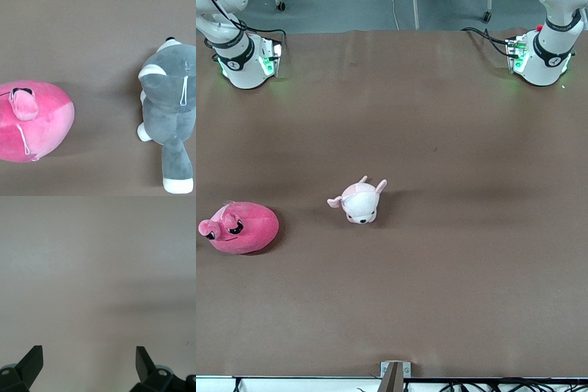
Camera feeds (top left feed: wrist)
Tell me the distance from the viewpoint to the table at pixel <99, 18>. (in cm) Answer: 55.9 centimeters
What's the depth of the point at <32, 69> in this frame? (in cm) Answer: 56.3 centimeters
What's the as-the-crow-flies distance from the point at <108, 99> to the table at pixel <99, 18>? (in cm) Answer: 16.5 centimeters
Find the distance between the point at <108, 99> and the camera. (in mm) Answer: 563 millimeters
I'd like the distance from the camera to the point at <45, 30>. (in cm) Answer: 56.1 centimeters
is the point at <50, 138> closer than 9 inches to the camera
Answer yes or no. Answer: no
